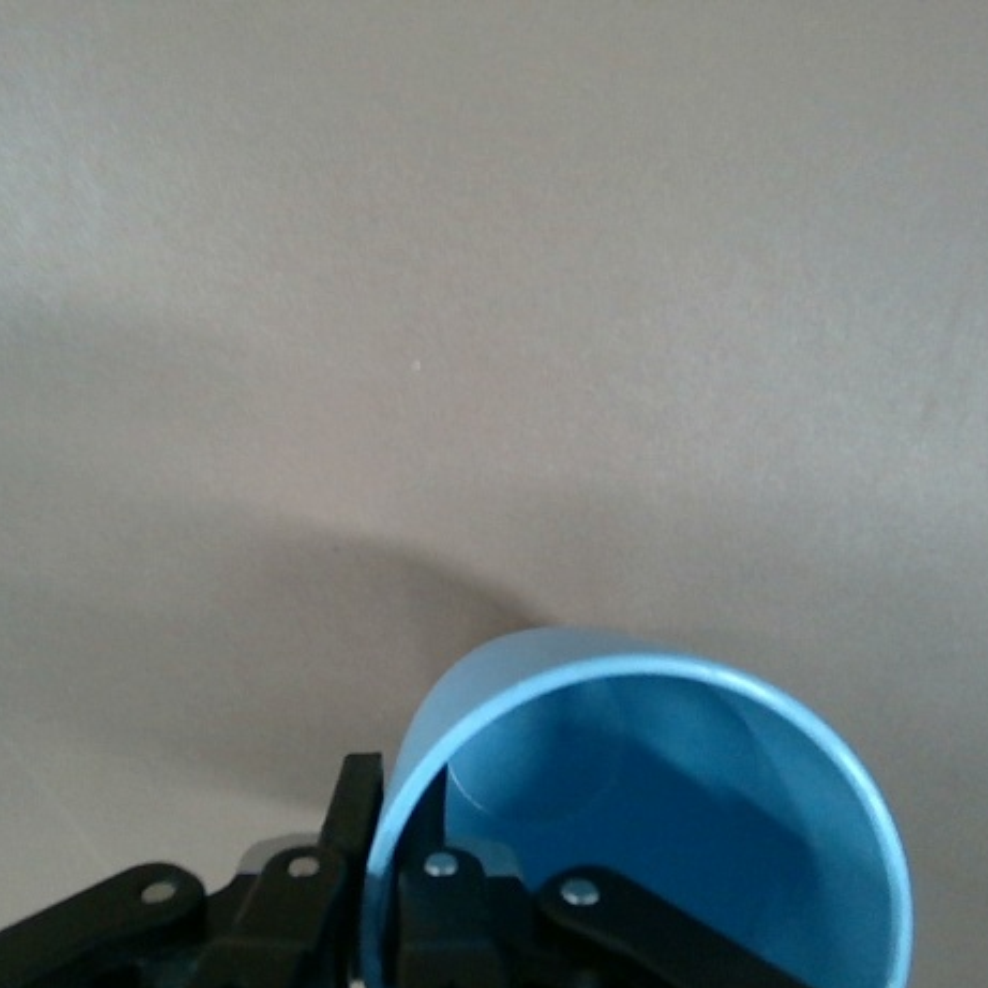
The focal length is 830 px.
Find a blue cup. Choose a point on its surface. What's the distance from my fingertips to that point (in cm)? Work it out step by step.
Where the fingertips would meet: pixel (391, 837), depth ~ 16.4 cm
Blue cup: pixel (635, 759), depth ~ 21.3 cm
Forward = object depth - fingertip depth = 21.3 - 16.4 = 4.9 cm
Right of the fingertips ~ 5.9 cm
Down from the fingertips ~ -0.2 cm
Distance = sqrt(forward**2 + right**2 + down**2) = sqrt(4.9**2 + 5.9**2 + (-0.2)**2) = 7.7 cm
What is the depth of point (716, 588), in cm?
22.4
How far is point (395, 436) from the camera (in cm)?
21.4
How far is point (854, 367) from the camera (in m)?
0.216
